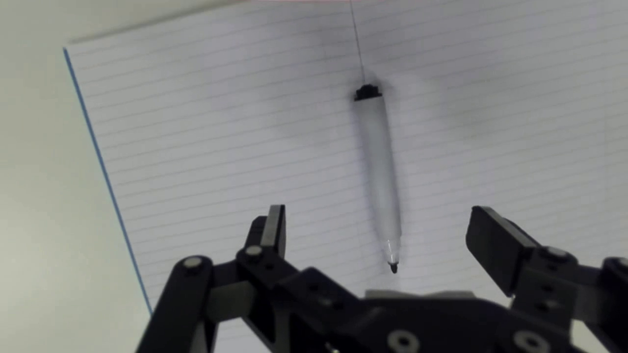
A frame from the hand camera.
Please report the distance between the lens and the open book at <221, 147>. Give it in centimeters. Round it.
21 centimetres
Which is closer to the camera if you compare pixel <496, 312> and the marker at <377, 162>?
pixel <496, 312>
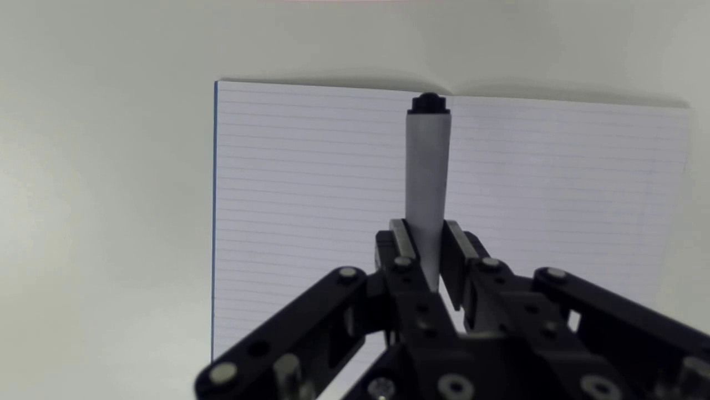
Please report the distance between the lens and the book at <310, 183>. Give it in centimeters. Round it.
29 centimetres
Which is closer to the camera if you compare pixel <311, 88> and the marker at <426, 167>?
the marker at <426, 167>
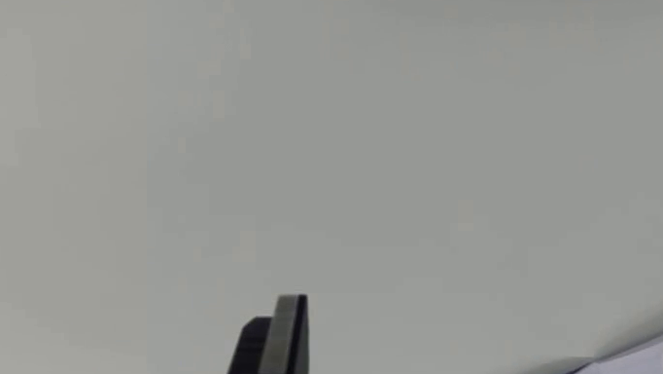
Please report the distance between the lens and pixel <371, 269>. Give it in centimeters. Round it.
38 centimetres
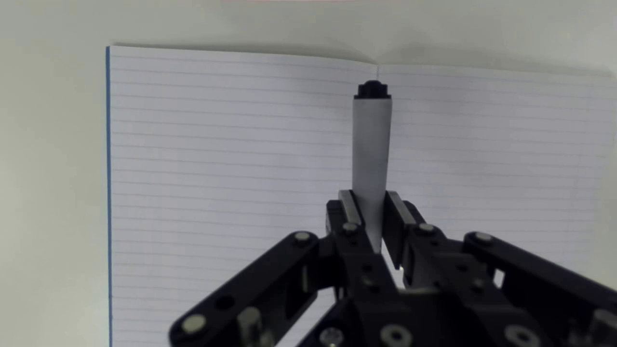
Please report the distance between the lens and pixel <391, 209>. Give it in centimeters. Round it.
15 centimetres
